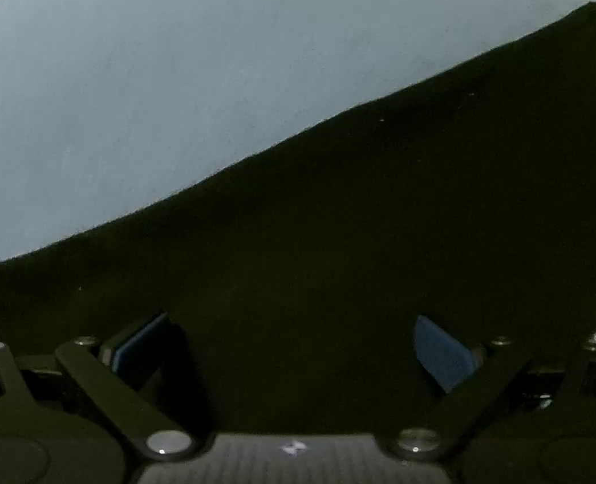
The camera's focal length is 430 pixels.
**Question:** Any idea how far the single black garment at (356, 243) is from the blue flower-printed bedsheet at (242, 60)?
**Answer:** roughly 0.116 meters

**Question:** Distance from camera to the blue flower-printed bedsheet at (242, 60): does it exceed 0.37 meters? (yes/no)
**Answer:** no

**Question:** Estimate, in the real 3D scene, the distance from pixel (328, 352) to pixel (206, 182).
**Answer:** roughly 0.085 meters

